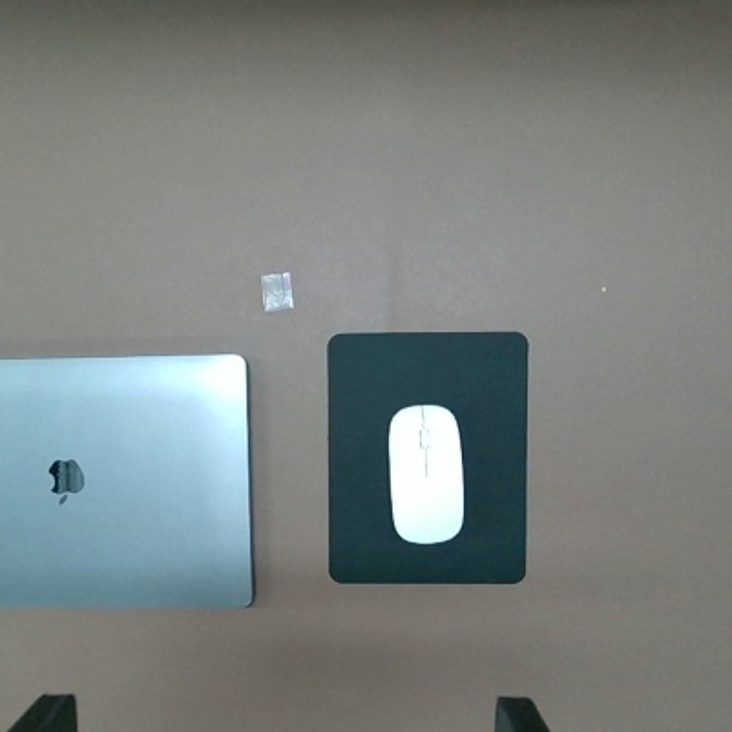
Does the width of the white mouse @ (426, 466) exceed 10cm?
no

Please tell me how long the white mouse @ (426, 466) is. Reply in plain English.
Estimated 11.2cm.

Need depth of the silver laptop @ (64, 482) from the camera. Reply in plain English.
I'd say 59.2cm.

